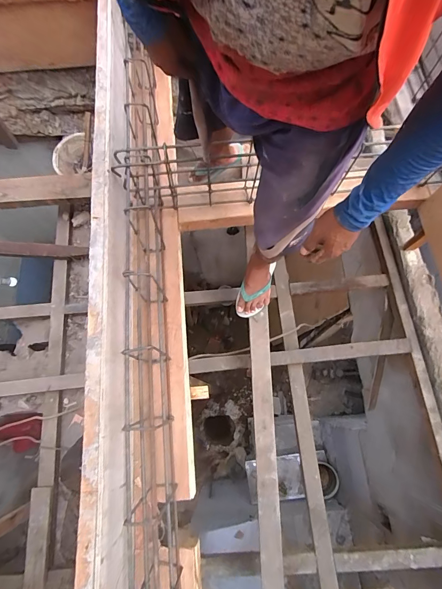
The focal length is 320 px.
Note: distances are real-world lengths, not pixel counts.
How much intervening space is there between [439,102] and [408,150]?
55mm

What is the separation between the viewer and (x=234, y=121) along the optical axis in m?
0.580

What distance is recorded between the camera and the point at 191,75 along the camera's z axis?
56.6cm

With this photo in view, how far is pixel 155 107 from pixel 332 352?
1158 millimetres

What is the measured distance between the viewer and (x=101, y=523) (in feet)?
2.060

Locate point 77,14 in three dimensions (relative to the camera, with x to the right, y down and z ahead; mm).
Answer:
(-531, -1035, 1185)

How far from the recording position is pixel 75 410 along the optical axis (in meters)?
1.315

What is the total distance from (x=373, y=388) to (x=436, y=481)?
51.9 cm

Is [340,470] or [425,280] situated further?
[340,470]

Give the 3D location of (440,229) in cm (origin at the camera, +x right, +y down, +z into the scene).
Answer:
(70.9, -20.9, 103.7)

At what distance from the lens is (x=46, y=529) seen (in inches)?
45.36

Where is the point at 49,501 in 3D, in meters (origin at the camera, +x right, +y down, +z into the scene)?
(-0.630, 0.761, 1.182)

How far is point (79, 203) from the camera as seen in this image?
152.3 centimetres

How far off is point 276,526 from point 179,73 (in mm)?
1252

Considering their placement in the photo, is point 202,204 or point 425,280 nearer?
point 202,204

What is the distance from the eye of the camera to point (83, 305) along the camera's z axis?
1.430 meters

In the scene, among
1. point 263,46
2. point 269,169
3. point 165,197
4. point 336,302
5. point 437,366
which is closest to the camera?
point 263,46

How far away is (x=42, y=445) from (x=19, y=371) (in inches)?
13.25

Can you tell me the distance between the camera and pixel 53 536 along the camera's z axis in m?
1.170

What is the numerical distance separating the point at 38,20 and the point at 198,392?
1510 mm

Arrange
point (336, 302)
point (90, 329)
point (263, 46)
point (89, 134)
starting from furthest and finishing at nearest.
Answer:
point (336, 302), point (89, 134), point (90, 329), point (263, 46)

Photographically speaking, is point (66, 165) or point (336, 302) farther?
point (336, 302)

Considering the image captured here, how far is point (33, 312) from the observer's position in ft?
4.563
